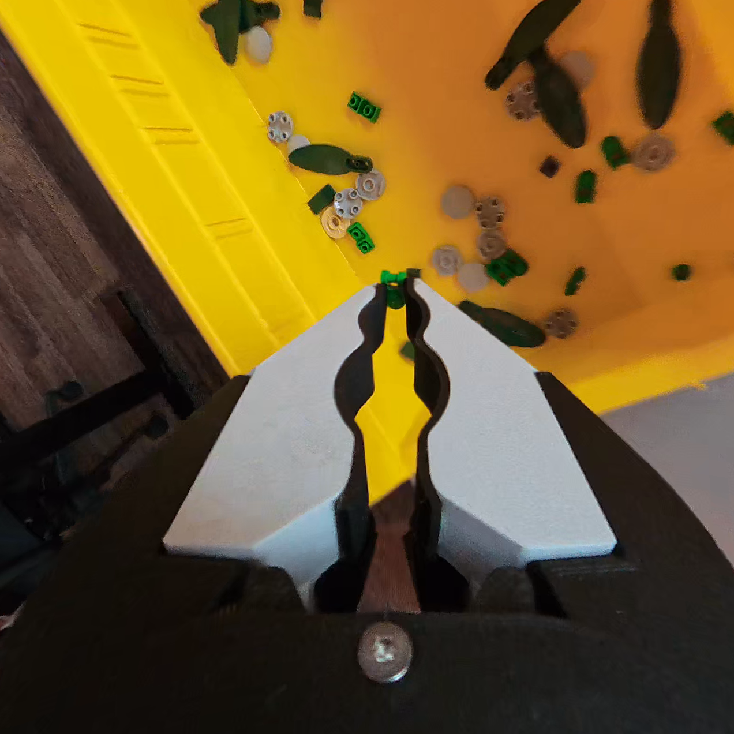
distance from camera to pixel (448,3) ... 7.3 in
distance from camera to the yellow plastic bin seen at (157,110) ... 7.9 in
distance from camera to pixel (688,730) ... 1.8 in
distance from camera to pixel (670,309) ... 7.5 in
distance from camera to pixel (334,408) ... 3.5 in
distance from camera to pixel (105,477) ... 64.5 in
